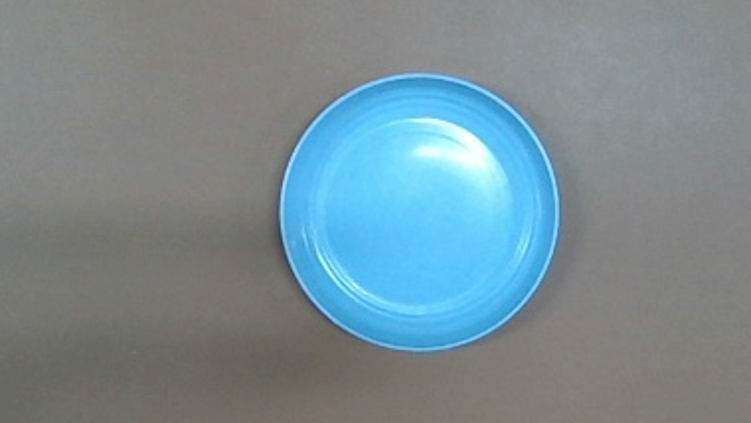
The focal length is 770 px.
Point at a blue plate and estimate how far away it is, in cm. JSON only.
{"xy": [419, 194], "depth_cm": 55.7}
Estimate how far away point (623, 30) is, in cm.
54.5
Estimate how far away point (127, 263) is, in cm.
57.6
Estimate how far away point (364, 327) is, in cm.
56.1
